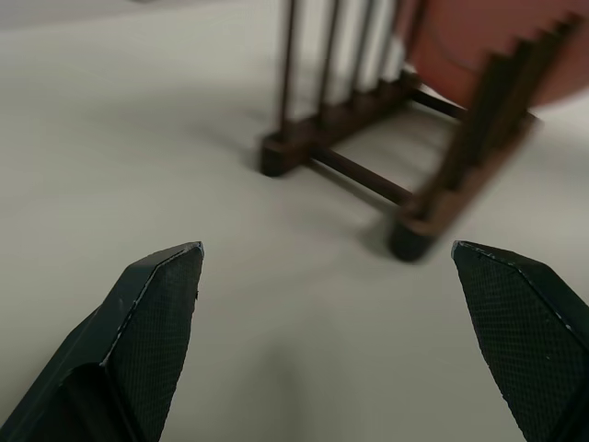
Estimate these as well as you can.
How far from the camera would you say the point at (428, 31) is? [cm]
28.0
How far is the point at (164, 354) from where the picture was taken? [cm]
7.4
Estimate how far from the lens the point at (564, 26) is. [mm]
211
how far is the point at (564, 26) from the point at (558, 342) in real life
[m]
0.232
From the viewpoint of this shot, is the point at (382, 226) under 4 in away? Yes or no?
no
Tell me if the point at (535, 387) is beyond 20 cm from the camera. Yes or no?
no
